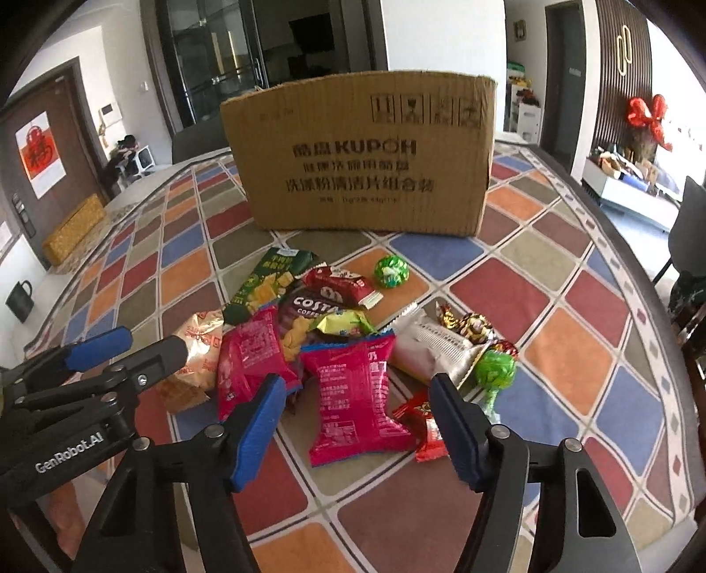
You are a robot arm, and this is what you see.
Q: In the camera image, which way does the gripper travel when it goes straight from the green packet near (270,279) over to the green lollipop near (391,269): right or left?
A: Right.
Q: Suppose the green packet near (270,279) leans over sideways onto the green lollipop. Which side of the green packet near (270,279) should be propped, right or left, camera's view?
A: Right.
